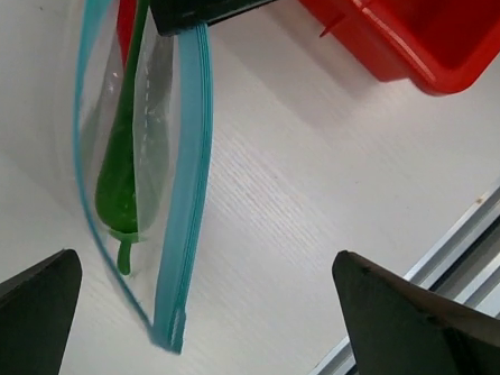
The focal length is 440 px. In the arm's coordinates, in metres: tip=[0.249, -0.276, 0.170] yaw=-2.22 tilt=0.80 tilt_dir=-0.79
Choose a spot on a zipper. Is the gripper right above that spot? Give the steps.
Zipper: pixel (195, 60)
Going straight down, the gripper lands at: (178, 218)
Offset right in the picture ≈ -0.006 m, ignoring height (the point only appears right of the landing spot because of the viewpoint)
Offset up in the picture ≈ 0.069 m
Picture right, in the arm's axes = (cos(yaw), sin(yaw)) = (cos(-2.22), sin(-2.22)) = (-0.605, -0.797)
Picture up, in the arm's axes = (-sin(yaw), cos(yaw)) = (0.797, -0.605)
Move = offset right * picture right + offset up * picture up = -0.006 * (-0.605, -0.797) + 0.069 * (0.797, -0.605) = (0.059, -0.037) m
New position = tip + move = (0.249, -0.276) + (0.059, -0.037) = (0.308, -0.313) m
Distance to move = sqrt(0.059^2 + (-0.037)^2) = 0.070 m
Lined up (within 0.02 m)? 0.070 >= 0.02, so no
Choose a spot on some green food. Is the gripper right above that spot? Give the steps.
Green food: pixel (120, 194)
Going straight down, the gripper lands at: (178, 218)
Offset right in the picture ≈ -0.034 m
Offset up in the picture ≈ 0.021 m
Picture right, in the arm's axes = (cos(yaw), sin(yaw)) = (cos(-2.22), sin(-2.22)) = (-0.605, -0.797)
Picture up, in the arm's axes = (-sin(yaw), cos(yaw)) = (0.797, -0.605)
Move = offset right * picture right + offset up * picture up = -0.034 * (-0.605, -0.797) + 0.021 * (0.797, -0.605) = (0.037, 0.014) m
New position = tip + move = (0.249, -0.276) + (0.037, 0.014) = (0.286, -0.262) m
Distance to move = sqrt(0.037^2 + 0.014^2) = 0.040 m
Lined up (within 0.02 m)? 0.040 >= 0.02, so no
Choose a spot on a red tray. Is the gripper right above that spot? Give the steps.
Red tray: pixel (427, 17)
Going straight down, the gripper lands at: (178, 218)
Offset right in the picture ≈ 0.174 m
Offset up in the picture ≈ 0.145 m
Picture right, in the arm's axes = (cos(yaw), sin(yaw)) = (cos(-2.22), sin(-2.22)) = (-0.605, -0.797)
Picture up, in the arm's axes = (-sin(yaw), cos(yaw)) = (0.797, -0.605)
Move = offset right * picture right + offset up * picture up = 0.174 * (-0.605, -0.797) + 0.145 * (0.797, -0.605) = (0.010, -0.226) m
New position = tip + move = (0.249, -0.276) + (0.010, -0.226) = (0.259, -0.502) m
Distance to move = sqrt(0.010^2 + (-0.226)^2) = 0.226 m
Lined up (within 0.02 m)? 0.226 >= 0.02, so no
